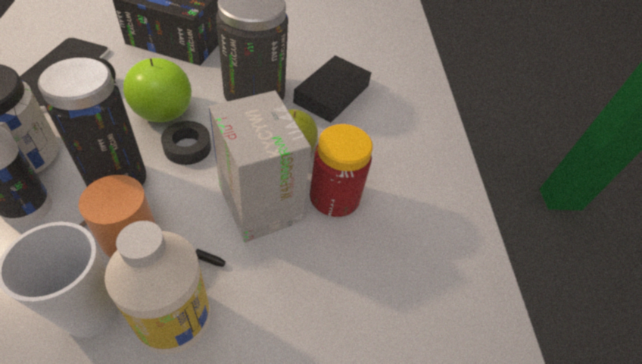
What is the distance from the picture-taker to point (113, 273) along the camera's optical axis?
30.9 centimetres

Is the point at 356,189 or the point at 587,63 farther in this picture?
the point at 587,63

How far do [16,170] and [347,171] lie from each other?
0.313 meters

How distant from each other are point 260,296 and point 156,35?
42.3cm

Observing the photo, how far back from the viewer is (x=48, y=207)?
0.457 metres

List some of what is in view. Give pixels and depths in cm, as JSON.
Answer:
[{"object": "jar", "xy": [340, 170], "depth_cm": 42.6}, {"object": "box", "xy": [260, 163], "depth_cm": 37.2}, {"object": "plug", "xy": [210, 258], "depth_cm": 43.4}]

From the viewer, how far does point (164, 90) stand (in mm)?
508

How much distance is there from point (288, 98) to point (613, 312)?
4.472 ft

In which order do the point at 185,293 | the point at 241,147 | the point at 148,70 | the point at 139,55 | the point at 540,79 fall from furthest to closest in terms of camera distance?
the point at 540,79 > the point at 139,55 > the point at 148,70 > the point at 241,147 > the point at 185,293

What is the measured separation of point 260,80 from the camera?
541 mm

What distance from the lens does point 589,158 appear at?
141.3 cm

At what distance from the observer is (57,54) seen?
0.612m

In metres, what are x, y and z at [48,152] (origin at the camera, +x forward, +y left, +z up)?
(0.485, 0.309, 0.033)

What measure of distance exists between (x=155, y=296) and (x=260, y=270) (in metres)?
0.147

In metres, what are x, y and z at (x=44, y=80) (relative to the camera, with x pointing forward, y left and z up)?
(0.373, 0.241, 0.089)

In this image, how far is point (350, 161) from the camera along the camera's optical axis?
418mm

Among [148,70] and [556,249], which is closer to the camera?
[148,70]

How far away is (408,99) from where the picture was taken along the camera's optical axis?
2.099 feet
